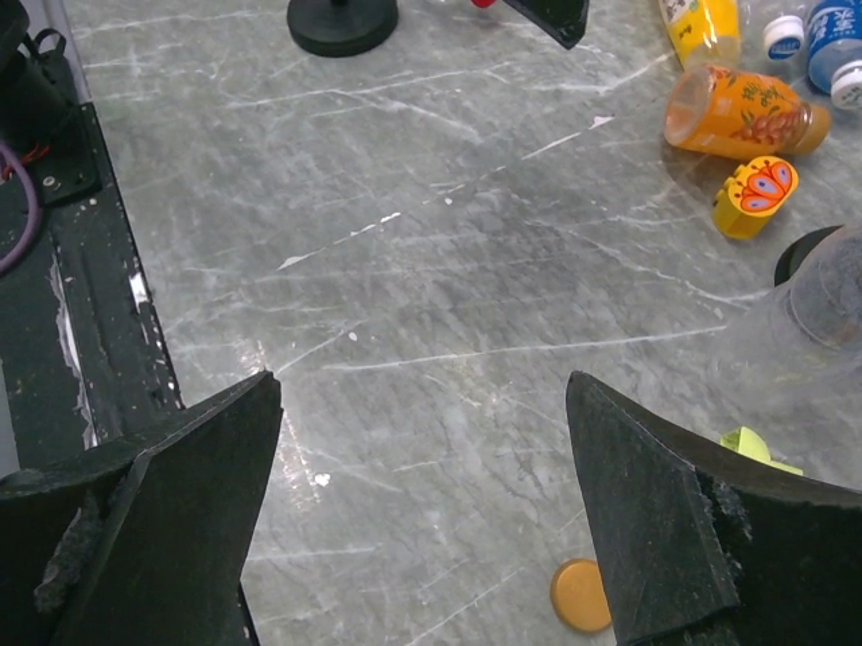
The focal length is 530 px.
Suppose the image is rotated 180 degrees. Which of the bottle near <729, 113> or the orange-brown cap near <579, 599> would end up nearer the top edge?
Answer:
the orange-brown cap
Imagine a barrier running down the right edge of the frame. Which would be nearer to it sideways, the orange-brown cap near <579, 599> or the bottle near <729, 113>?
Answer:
the bottle
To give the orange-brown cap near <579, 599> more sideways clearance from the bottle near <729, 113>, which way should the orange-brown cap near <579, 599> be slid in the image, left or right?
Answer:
left
